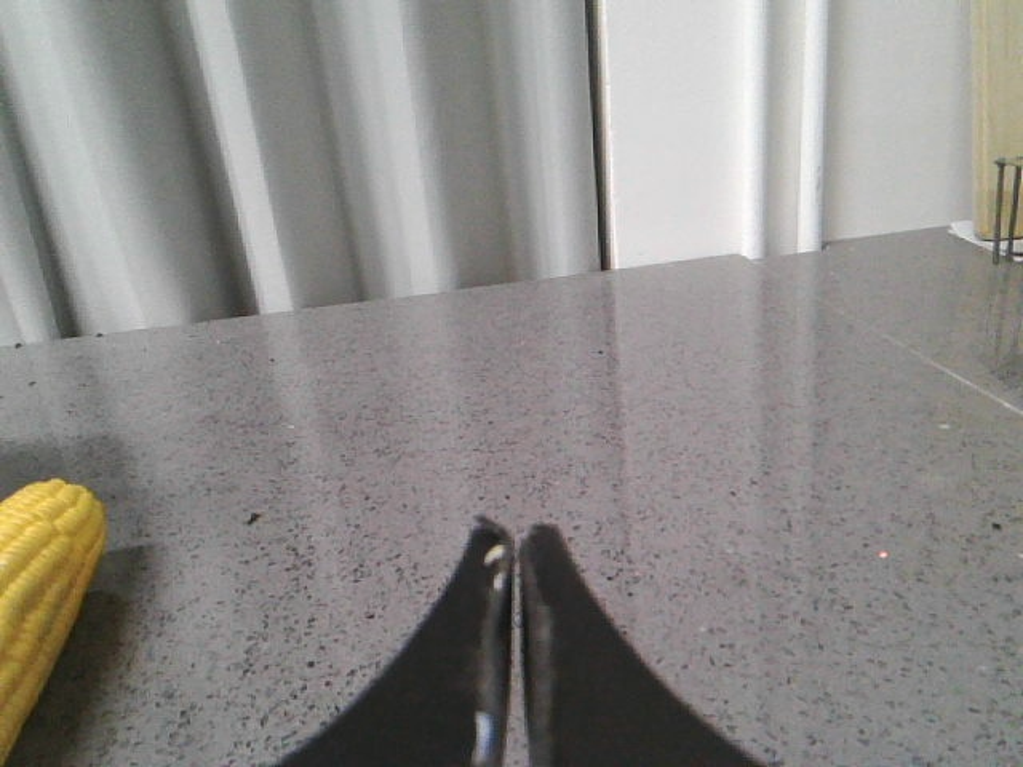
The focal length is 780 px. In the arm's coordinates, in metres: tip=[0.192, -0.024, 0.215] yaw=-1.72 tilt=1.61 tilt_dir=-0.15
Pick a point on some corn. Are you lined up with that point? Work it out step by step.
Corn: pixel (51, 520)
Where the gripper would land, going straight down: below the picture
Error right in the picture ≈ -0.165 m
Error up in the picture ≈ 0.141 m
Picture right, in the arm's axes = (cos(yaw), sin(yaw)) = (cos(-1.72), sin(-1.72)) = (-0.149, -0.989)
Picture up, in the arm's axes = (-sin(yaw), cos(yaw)) = (0.989, -0.149)
Move = error right × picture right + error up × picture up = -0.165 × (-0.149, -0.989) + 0.141 × (0.989, -0.149) = (0.164, 0.142) m
Target = tip + move = (0.192, -0.024) + (0.164, 0.142) = (0.356, 0.118) m
Length of the move = √(0.164² + 0.142²) = 0.217 m
Lined up (within 0.02 m)? 0.217 ≥ 0.02, so no
